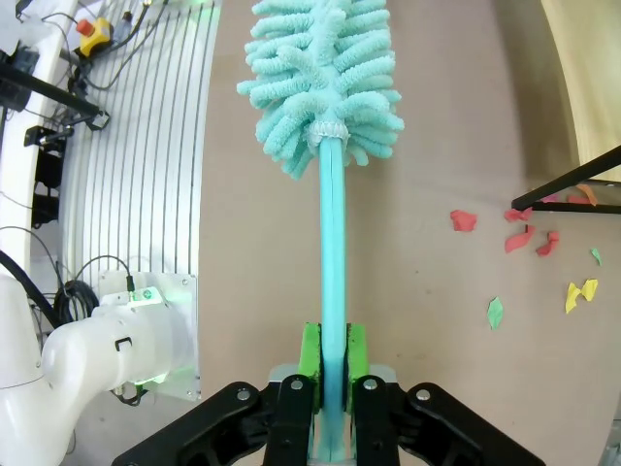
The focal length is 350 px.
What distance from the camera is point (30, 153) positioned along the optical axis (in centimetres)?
60.2

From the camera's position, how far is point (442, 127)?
0.384 m

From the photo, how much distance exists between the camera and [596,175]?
198mm

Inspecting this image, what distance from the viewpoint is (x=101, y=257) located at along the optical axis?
2.162 ft

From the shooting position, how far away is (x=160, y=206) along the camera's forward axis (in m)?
0.627

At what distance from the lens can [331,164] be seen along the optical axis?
0.128 m

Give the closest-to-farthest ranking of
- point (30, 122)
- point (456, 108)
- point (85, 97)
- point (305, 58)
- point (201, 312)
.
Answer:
point (305, 58) → point (456, 108) → point (201, 312) → point (30, 122) → point (85, 97)

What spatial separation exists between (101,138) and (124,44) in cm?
23.6

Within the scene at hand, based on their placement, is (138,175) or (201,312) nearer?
(201,312)

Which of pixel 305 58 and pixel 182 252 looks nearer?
pixel 305 58

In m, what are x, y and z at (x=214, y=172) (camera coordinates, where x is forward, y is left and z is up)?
(0.448, 0.125, 0.091)

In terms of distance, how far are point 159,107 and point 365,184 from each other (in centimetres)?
48.9

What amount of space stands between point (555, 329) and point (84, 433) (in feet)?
6.436

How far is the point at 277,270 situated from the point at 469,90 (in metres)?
0.328

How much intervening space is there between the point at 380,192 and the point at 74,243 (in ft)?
2.268

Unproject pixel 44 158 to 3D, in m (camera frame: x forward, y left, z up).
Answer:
(0.661, 0.643, 0.199)

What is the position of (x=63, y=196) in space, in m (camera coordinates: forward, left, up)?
(0.698, 0.595, 0.107)

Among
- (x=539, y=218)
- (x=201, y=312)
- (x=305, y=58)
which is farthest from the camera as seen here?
(x=201, y=312)

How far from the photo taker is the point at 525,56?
358mm

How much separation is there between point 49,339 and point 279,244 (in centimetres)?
35.4

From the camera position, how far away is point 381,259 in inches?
15.59

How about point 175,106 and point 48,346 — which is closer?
point 48,346

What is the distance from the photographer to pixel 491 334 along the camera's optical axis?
1.186 feet
